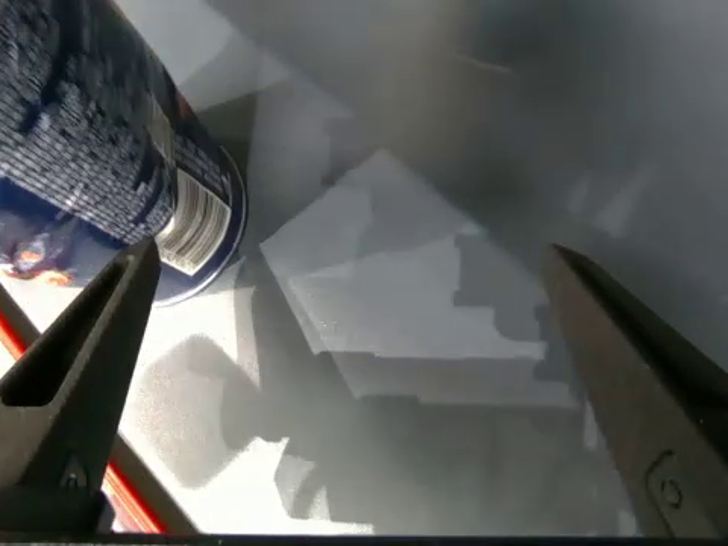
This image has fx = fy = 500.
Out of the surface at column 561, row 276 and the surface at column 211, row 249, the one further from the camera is the surface at column 211, row 249.
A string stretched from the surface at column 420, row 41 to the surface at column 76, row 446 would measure 188 millimetres.
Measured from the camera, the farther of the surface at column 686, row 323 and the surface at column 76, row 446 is the surface at column 686, row 323.
